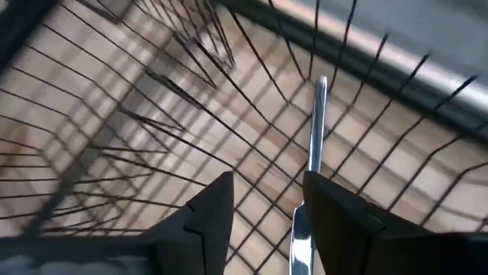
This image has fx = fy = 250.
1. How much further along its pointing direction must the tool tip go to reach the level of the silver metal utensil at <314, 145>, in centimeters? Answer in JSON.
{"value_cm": 10.8}
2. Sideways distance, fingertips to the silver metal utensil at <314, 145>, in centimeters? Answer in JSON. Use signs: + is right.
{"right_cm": 4.6}
